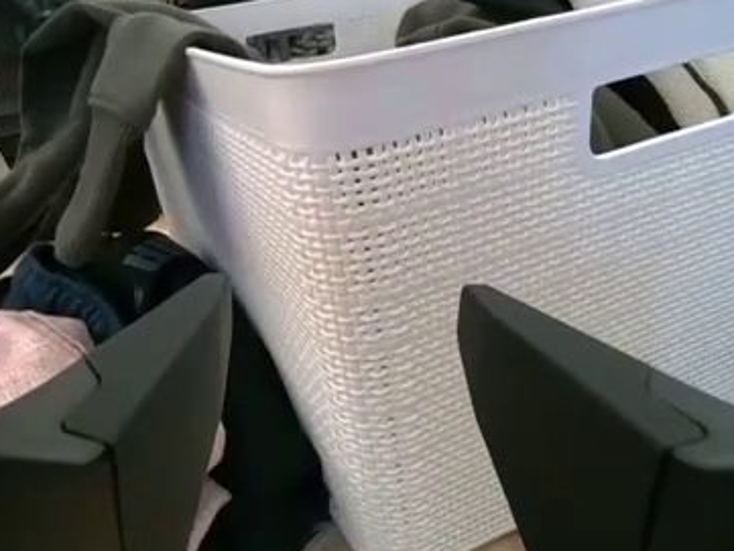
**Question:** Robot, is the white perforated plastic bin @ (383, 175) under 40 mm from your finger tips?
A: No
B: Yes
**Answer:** A

